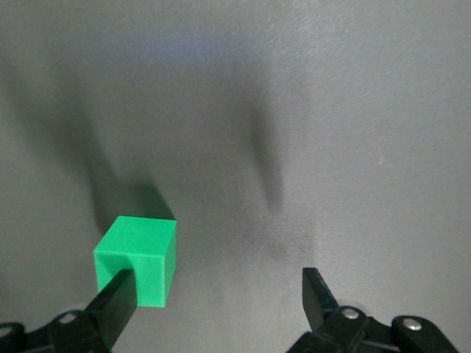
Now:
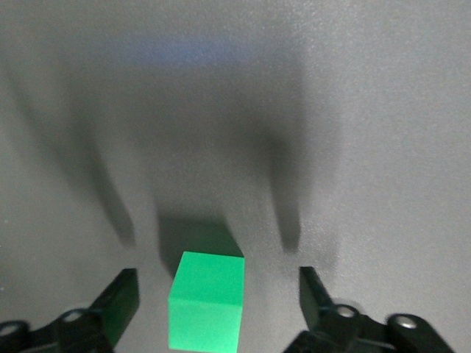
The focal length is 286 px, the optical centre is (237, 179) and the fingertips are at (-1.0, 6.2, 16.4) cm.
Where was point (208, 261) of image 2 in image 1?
[141, 223]
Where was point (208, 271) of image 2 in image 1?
[139, 230]
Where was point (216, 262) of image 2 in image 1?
[148, 224]
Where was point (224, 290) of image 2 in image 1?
[149, 244]
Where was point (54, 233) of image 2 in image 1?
out of view
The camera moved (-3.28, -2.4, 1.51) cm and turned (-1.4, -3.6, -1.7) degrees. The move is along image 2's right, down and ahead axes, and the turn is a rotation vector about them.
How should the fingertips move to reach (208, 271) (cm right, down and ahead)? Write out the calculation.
In image 1: (139, 230)
Lens distortion: small
Without the rotation = (139, 230) rotated by (1.4, 3.6, 1.7) degrees = (158, 219)
Shift in y = 219 − 271 = -52 px
Pixels from centre = 219 − 179 = 40 px
Depth = (focal length × move down − pixels from centre × move ahead) ÷ shift = (286 × (-2.4) − 40 × 1.51) ÷ (-52) = (-686.4 − 60.4) ÷ (-52) = -746.8 ÷ (-52) = 14.4 cm
Right of the camera = (x − centre x) × depth ÷ focal length = (208 − 237) × 14.4 ÷ 286 = -1.5 cm
Down from the camera = (y − centre y) × depth ÷ focal length = (271 − 179) × 14.4 ÷ 286 = 4.6 cm
From the fingertips = (right, down, depth) − fingertips = (-1.5, 4.6, 14.4) − (-1.0, 6.2, 16.4) = (-0.5, -1.6, -2.0) cm
Would the fingertips close on that exact spot? no
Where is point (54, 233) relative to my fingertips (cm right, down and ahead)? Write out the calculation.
In image 1: out of view, so can't triangulate
Estimated depth ≈ 15.7 cm
Right of the camera ≈ -10.2 cm
Down from the camera ≈ 3.0 cm
From the fingertips = (right, down, depth) − fingertips = (-10.2, 3.0, 15.7) − (-1.0, 6.2, 16.4) = (-9.2, -3.2, -0.7) cm
Would the fingertips close on that exact spot? no
